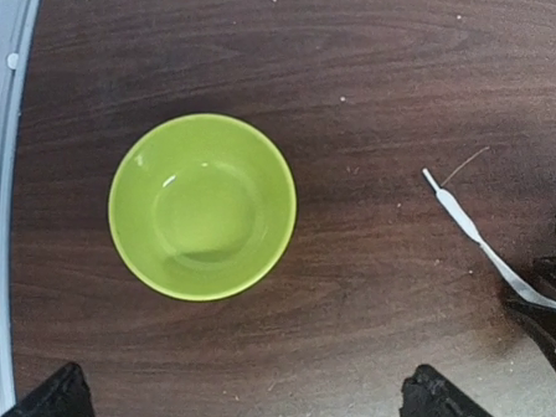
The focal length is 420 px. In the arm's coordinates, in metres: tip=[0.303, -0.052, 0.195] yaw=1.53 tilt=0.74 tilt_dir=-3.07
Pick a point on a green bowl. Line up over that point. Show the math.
Green bowl: pixel (202, 191)
Spot straight below the gripper: (273, 337)
Offset right in the image ≈ -0.048 m
Offset up in the image ≈ 0.099 m
Image right, in the arm's axes = (cos(yaw), sin(yaw)) = (cos(1.53), sin(1.53)) = (0.041, 0.999)
Image up, in the arm's axes = (-sin(yaw), cos(yaw)) = (-0.999, 0.041)
Move = offset right × image right + offset up × image up = -0.048 × (0.041, 0.999) + 0.099 × (-0.999, 0.041) = (-0.101, -0.044) m
Target = tip + move = (0.303, -0.052) + (-0.101, -0.044) = (0.202, -0.096) m
Distance to move = √((-0.101)² + (-0.044)²) = 0.110 m
Lined up before moving (within 0.02 m)? 0.110 ≥ 0.02, so no
